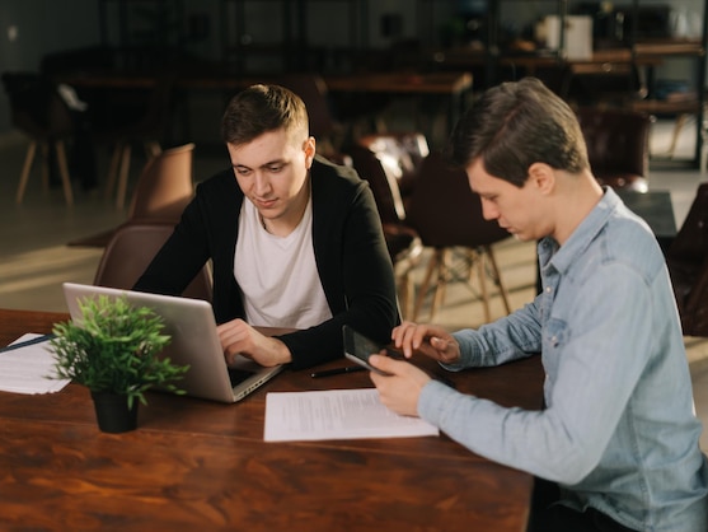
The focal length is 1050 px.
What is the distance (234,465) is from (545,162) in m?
0.76

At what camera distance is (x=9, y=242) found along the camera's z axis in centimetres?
728

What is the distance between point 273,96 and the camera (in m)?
2.65

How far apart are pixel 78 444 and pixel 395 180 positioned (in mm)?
3685

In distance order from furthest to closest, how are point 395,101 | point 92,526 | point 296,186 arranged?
1. point 395,101
2. point 296,186
3. point 92,526

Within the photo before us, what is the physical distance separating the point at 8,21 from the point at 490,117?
421 inches

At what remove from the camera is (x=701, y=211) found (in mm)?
4503

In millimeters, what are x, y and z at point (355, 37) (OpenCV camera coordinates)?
(16, -2943, 13555)

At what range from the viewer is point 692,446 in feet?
6.28

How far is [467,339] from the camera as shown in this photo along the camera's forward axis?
227 centimetres

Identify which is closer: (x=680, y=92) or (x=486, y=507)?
(x=486, y=507)

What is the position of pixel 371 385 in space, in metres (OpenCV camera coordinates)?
(0.04, 0.25, 2.21)

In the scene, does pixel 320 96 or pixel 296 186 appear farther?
pixel 320 96

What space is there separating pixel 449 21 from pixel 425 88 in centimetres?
505

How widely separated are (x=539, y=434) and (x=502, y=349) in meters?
0.58

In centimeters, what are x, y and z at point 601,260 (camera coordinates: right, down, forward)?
(42, -1, 177)

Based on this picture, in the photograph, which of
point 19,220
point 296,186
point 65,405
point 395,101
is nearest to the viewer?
point 65,405

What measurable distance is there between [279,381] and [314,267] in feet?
2.01

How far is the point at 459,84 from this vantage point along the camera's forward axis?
8.80m

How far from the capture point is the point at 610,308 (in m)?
1.72

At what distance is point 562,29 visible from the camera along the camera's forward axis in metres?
9.69

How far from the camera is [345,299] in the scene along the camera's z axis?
9.35ft

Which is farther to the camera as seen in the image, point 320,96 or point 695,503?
point 320,96
